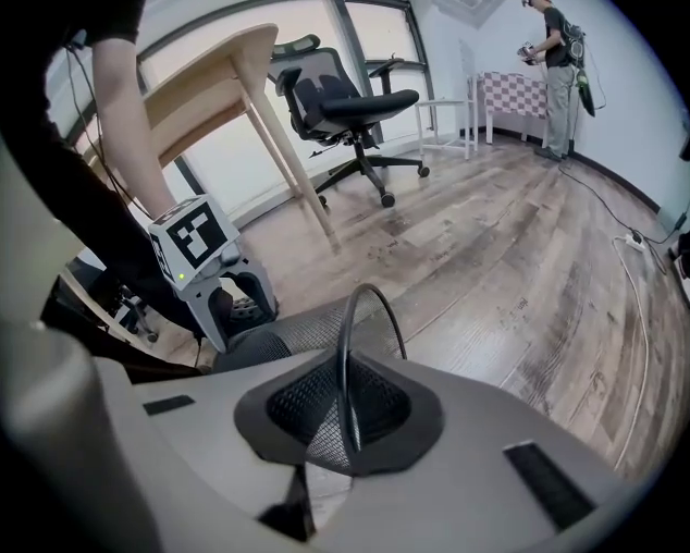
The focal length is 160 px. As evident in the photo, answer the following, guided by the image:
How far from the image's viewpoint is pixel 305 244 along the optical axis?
2.255ft

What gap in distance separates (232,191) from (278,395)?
1685mm

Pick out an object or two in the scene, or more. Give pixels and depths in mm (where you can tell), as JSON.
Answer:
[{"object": "person", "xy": [556, 64]}, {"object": "table leg", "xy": [296, 169], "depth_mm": 488}, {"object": "thin rim wire", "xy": [345, 357]}, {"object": "office chair", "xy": [352, 108]}]

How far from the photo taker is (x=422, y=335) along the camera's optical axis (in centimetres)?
32.8

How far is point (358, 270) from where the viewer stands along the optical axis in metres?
0.506

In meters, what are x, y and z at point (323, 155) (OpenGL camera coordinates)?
(-0.197, 1.128, -1.313)

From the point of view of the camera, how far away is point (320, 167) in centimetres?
124.6

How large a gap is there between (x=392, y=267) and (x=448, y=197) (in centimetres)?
48.9

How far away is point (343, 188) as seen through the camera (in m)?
0.995

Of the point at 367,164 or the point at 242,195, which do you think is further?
the point at 242,195

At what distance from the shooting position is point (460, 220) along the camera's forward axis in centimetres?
51.5

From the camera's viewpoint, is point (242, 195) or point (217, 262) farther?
point (242, 195)

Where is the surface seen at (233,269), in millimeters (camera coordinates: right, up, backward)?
(-153, 9, -200)

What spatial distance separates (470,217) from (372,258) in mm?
419

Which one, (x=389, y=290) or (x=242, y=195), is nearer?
(x=389, y=290)

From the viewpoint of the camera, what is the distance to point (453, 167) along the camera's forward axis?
83.5cm

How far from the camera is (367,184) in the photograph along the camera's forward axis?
939 mm

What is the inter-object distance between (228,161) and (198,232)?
5.033ft
